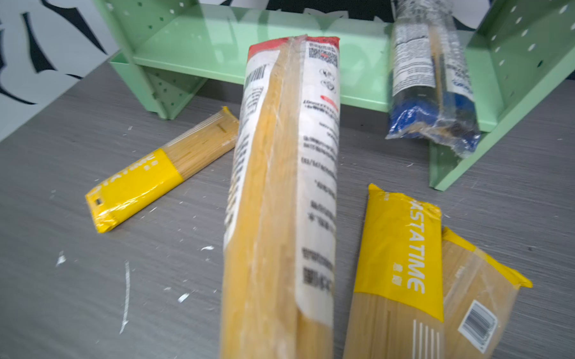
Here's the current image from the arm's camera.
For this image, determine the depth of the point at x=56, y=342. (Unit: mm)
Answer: 233 mm from the camera.
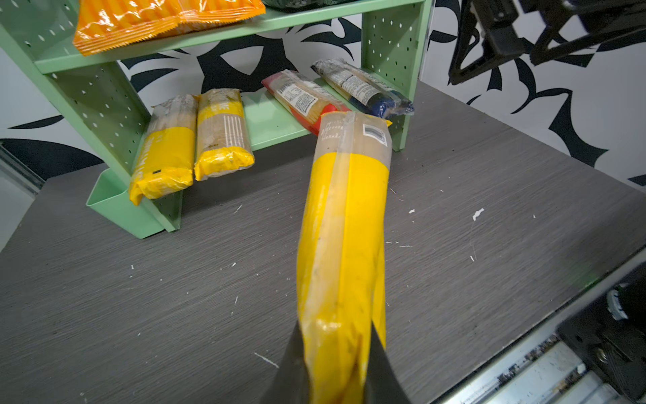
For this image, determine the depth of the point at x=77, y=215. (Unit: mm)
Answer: 473 mm from the camera.
